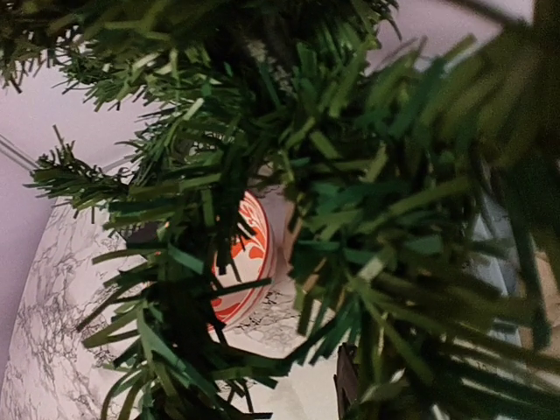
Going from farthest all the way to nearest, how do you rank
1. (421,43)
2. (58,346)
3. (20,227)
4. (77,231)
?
(20,227)
(77,231)
(58,346)
(421,43)

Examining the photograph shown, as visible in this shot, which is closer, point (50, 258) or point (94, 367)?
point (94, 367)

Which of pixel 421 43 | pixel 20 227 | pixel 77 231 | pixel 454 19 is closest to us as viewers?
pixel 454 19

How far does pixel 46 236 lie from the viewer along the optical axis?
604 millimetres

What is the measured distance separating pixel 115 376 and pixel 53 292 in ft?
0.966

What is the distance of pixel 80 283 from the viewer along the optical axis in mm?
403

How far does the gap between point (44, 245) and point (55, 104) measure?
14.11 inches

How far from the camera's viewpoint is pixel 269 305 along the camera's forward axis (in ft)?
0.752

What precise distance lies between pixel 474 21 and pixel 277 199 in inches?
10.82

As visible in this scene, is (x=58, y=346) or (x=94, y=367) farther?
(x=58, y=346)

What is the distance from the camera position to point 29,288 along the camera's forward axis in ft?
1.785

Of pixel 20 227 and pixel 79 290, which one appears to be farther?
pixel 20 227

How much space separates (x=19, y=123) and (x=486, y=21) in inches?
33.43

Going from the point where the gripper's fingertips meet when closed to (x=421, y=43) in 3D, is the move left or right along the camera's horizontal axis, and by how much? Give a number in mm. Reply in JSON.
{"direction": "right", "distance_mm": 155}

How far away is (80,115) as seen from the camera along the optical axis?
46.3 cm

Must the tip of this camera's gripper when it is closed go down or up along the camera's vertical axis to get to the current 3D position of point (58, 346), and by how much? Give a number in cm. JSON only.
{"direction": "down", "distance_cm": 17.1}

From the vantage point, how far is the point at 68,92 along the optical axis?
0.406 m

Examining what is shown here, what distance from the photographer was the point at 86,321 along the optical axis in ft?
1.101

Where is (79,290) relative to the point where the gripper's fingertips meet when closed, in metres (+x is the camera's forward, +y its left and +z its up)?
(0.302, 0.305, -0.079)

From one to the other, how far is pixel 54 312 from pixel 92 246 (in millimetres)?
151

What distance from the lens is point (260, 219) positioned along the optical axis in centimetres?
20.1

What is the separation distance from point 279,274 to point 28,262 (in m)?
0.764

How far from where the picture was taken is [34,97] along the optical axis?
16.63 inches

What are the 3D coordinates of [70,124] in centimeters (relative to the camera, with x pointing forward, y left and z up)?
(48.9, 39.9, 16.4)

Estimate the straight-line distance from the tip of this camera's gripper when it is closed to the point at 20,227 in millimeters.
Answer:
850

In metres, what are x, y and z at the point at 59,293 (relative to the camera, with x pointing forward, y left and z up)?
(0.431, 0.378, -0.153)

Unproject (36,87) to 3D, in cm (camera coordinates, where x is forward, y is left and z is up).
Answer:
(39.7, 42.5, 21.7)
